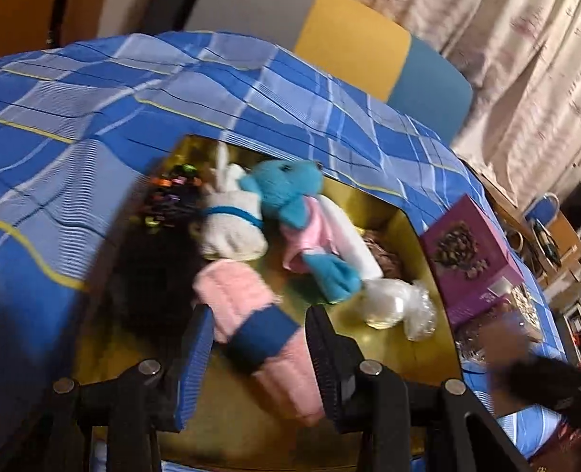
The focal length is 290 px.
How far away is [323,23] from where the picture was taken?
0.794 m

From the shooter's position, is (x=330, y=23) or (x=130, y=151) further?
(x=330, y=23)

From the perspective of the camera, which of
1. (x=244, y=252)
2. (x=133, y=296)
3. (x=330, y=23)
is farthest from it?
(x=330, y=23)

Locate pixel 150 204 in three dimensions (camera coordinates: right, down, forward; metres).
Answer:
(-0.106, -0.024, 0.204)

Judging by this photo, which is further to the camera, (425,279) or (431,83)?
(431,83)

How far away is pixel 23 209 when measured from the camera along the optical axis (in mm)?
169

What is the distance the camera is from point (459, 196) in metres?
0.705

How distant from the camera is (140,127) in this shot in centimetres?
32.3

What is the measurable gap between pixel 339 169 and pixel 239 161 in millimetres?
220

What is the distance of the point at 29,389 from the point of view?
10.1cm

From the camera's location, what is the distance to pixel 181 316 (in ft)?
0.556

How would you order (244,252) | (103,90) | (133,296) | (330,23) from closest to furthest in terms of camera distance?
(133,296) → (244,252) → (103,90) → (330,23)

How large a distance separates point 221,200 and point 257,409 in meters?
0.157

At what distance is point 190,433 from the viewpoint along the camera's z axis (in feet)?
0.457

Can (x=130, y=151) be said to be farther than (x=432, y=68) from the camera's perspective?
No

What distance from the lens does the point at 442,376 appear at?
21.5 cm

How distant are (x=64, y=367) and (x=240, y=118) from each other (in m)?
0.420

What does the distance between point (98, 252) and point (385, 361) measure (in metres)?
0.262

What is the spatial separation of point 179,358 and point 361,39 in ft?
3.535

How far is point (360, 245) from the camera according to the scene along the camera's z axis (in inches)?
11.50

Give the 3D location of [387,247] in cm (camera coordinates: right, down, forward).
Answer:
(11.8, 1.4, 34.4)

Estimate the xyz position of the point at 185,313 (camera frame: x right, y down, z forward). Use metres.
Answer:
(-0.065, 0.049, 0.172)

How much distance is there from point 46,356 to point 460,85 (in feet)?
4.577
